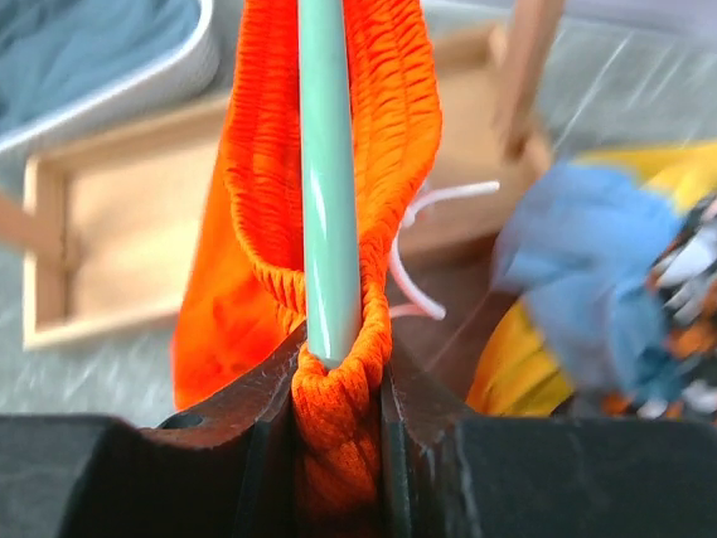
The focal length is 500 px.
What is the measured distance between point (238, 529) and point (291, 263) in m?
0.101

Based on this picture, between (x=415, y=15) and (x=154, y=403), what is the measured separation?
48.6cm

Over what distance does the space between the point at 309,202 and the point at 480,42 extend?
505 millimetres

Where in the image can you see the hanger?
[328, 159]

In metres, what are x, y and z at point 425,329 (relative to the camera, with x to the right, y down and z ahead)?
(0.068, 0.061, 0.503)

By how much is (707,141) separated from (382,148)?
50.6 cm

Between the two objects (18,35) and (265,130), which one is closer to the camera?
(265,130)

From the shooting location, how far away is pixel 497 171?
0.533 metres

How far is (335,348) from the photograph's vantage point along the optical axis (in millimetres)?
109

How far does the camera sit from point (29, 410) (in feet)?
1.794

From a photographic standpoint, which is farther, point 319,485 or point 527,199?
point 527,199

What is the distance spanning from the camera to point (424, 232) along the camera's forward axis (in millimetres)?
527

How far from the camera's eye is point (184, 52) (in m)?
0.547

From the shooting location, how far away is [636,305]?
359 millimetres

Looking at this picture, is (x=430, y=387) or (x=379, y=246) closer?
(x=430, y=387)

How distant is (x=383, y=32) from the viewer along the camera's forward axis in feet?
0.559

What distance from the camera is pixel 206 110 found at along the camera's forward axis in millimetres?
564

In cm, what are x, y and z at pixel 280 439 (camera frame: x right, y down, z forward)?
(-1.1, 2.5, 7.2)
